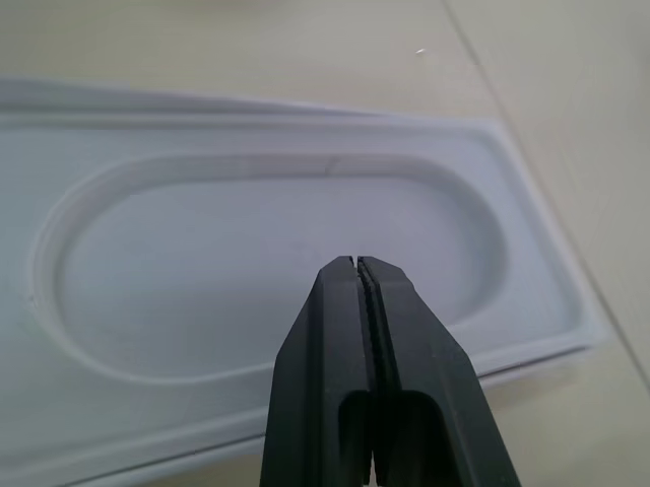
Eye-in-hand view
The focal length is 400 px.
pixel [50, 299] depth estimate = 9.1 cm
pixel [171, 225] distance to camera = 11.2 cm
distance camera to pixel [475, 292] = 14.5 cm
